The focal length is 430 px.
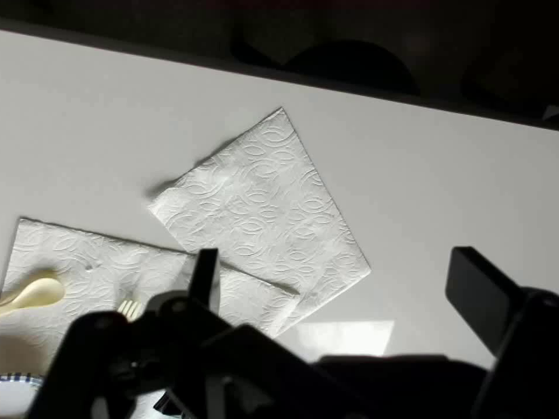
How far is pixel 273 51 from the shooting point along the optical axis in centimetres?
122.0

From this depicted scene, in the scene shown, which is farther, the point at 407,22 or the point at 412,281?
the point at 407,22

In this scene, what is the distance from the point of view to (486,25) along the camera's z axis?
1386 millimetres

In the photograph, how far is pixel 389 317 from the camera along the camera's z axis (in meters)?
0.66

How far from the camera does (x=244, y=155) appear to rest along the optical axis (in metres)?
0.47

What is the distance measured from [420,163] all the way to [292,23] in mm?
812

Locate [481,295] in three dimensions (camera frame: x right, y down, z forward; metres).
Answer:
(0.064, 0.028, 0.140)

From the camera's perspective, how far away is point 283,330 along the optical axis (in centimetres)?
60.6

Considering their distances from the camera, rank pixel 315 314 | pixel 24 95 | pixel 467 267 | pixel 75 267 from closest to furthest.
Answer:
pixel 467 267
pixel 24 95
pixel 75 267
pixel 315 314

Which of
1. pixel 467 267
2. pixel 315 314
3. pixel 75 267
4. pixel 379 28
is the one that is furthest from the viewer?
pixel 379 28

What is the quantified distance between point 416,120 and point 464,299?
0.41 meters

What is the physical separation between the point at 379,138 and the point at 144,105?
0.898 ft

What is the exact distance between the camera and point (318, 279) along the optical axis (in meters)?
0.58

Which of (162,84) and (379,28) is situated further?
(379,28)

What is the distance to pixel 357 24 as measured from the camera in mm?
1264

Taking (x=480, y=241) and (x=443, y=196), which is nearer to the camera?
(x=443, y=196)

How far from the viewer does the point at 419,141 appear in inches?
21.23

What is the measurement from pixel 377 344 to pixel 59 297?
0.47 meters

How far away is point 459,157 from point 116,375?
553 mm

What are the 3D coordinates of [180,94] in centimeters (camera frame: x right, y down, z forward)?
(-9.9, -11.5, 42.4)

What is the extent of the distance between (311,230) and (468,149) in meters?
0.23

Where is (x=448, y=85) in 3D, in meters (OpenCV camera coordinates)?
(0.553, -0.406, 1.440)

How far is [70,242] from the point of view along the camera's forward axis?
0.45 m
